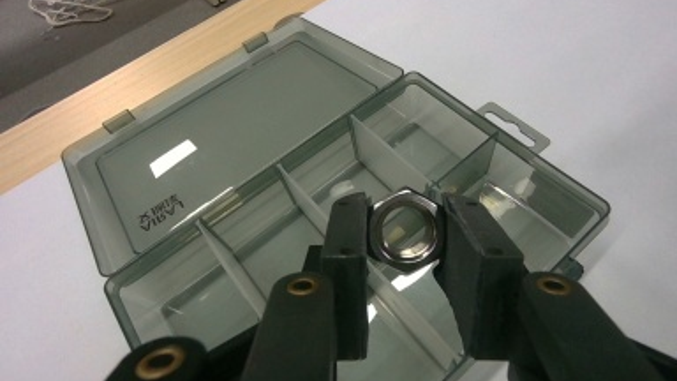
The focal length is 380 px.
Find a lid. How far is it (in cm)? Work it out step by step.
Pixel: (171, 154)
Edges: (81, 216), (340, 38)
Size in pixels = sqrt((340 - 81)^2 + (216 - 38)^2) = 314 px
True size: about 20.2 cm
Depth = focal length * true size / size in pixels = 380 * 20.2 / 314 = 24.4 cm
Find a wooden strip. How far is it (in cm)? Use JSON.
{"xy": [34, 141], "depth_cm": 31.0}
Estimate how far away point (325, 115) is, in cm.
26.2
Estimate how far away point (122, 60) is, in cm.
140.5
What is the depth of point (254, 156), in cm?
25.0
